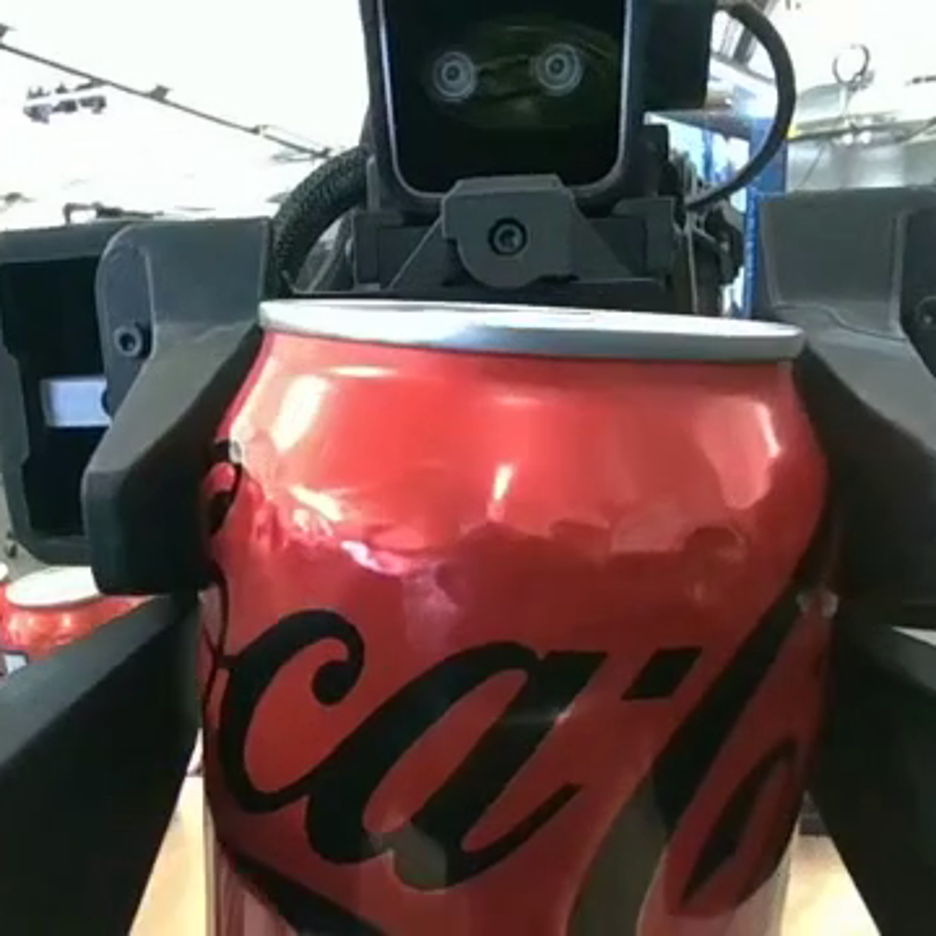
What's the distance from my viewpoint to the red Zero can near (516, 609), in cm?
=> Roughly 6.2 cm
